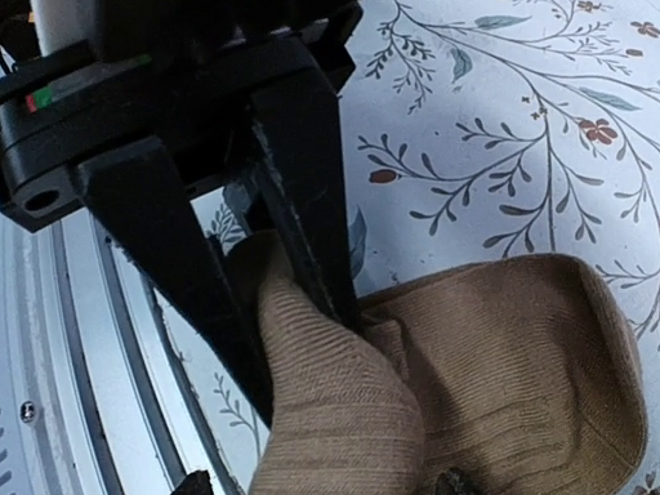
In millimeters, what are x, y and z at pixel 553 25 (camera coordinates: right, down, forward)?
(116, -116, 189)

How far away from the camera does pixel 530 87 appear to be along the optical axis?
171 millimetres

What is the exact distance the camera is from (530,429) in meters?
0.099

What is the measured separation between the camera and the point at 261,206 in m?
0.126

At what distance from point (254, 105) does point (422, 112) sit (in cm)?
11.1

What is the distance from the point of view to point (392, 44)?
0.209 meters

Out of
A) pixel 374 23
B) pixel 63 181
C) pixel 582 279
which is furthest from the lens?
pixel 374 23

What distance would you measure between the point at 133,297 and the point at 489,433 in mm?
145

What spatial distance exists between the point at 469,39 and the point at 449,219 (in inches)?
4.34

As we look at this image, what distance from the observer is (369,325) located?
121 millimetres

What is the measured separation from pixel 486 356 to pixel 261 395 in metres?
0.060

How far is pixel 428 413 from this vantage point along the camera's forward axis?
11.1 centimetres

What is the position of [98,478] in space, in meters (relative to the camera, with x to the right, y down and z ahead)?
(-0.086, 0.085, 0.132)

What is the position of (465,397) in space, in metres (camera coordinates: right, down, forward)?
(0.037, 0.040, 0.109)

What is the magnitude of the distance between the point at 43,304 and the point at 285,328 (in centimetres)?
16.2

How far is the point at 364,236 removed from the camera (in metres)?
0.155

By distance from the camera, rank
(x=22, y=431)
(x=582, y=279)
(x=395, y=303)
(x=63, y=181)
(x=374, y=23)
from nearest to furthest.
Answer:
(x=63, y=181) → (x=582, y=279) → (x=395, y=303) → (x=22, y=431) → (x=374, y=23)

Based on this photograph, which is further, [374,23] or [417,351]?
[374,23]

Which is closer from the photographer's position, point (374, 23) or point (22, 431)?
point (22, 431)

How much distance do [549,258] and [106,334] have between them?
0.548 feet

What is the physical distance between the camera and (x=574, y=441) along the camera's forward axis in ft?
0.308

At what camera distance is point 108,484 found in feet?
0.430

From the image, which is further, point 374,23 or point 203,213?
point 374,23
